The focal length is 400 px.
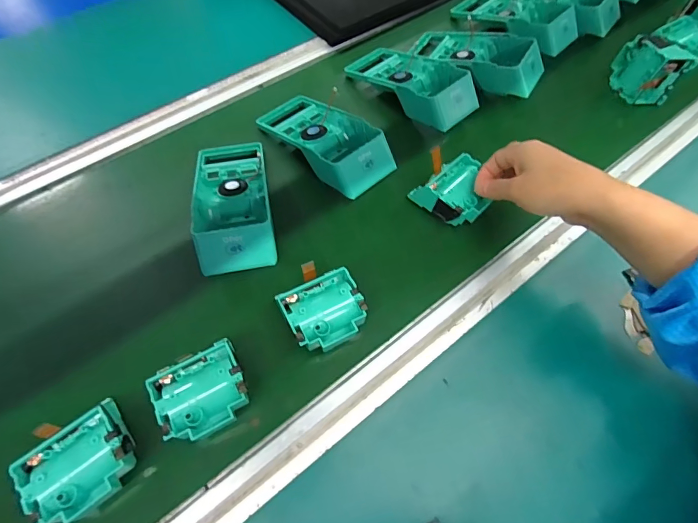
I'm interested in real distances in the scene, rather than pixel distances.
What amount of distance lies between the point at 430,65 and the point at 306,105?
0.18 meters

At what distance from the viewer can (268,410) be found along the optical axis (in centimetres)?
37.7

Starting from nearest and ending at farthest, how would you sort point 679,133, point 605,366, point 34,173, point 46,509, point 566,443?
point 46,509, point 566,443, point 605,366, point 34,173, point 679,133

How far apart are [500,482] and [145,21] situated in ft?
3.67

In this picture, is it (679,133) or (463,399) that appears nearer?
(463,399)

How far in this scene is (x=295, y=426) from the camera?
36.0cm

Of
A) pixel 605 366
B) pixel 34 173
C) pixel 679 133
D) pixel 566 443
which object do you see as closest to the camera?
pixel 566 443

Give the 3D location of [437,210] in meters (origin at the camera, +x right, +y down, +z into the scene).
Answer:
(0.102, -0.060, 0.466)

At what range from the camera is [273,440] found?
13.94 inches

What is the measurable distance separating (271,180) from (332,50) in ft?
0.87

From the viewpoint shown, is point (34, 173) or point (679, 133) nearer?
point (34, 173)

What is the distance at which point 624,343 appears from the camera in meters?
0.42

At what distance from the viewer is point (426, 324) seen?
0.41 metres

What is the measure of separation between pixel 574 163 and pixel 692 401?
0.840 ft

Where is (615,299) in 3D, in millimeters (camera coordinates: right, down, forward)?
(288, 41, 440)

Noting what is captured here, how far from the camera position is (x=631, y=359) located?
412mm

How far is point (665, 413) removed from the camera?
0.39m

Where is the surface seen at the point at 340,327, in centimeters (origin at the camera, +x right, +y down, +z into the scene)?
(-0.8, 6.2, 37.6)

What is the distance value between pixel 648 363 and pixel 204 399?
1.406 ft

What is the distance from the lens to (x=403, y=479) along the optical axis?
1.134 feet

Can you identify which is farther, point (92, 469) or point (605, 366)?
point (605, 366)

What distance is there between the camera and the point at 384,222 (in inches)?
18.64

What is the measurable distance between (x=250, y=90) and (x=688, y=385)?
626 millimetres
